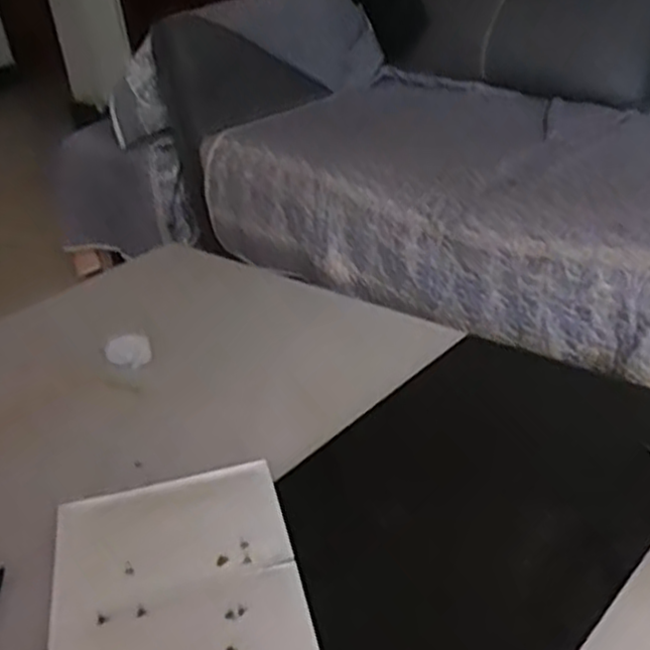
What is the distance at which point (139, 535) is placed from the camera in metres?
0.630

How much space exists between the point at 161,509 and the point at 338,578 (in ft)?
0.565

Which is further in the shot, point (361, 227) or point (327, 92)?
point (327, 92)

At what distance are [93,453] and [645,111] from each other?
1.009 metres

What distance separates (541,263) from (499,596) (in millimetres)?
549

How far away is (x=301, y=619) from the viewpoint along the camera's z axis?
0.534 metres

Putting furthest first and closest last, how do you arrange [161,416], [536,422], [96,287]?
[96,287]
[161,416]
[536,422]

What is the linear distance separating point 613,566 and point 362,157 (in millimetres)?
831

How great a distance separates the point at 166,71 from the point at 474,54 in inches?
20.84

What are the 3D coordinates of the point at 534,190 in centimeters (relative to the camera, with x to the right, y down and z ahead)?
(28.1, -17.9, 107.2)

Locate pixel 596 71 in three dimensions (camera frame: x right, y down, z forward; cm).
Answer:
(44.5, -41.6, 131.4)

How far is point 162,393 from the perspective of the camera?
2.807 feet

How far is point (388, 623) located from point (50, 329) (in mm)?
576

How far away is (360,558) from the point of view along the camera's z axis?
579 mm

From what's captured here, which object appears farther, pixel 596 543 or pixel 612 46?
pixel 612 46

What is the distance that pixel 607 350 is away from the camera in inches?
38.87

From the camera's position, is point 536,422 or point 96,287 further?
point 96,287

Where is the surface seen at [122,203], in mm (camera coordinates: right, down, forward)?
(-446, -268, 1803)

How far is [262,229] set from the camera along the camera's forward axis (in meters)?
1.341

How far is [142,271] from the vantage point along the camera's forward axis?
1000 mm

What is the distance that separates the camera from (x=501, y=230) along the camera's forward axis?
1039mm

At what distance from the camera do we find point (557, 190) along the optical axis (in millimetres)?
1065

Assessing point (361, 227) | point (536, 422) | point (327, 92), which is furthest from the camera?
point (327, 92)
